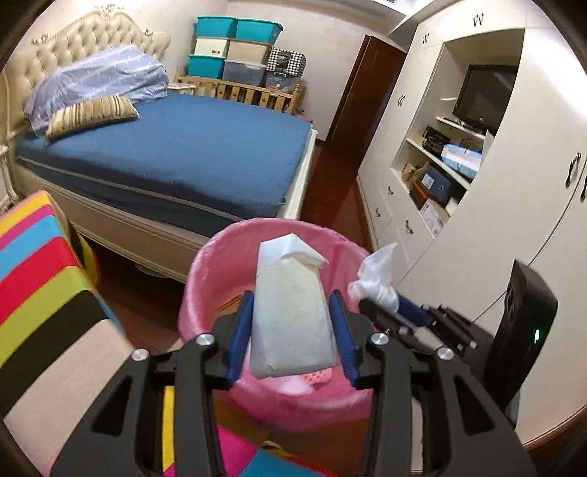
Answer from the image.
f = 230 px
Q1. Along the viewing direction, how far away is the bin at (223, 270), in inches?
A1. approximately 10.3 in

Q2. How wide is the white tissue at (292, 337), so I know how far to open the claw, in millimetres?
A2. approximately 35 mm

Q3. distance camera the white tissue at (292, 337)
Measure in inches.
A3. approximately 3.7 in

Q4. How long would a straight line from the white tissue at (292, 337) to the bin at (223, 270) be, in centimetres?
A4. approximately 18.7 cm

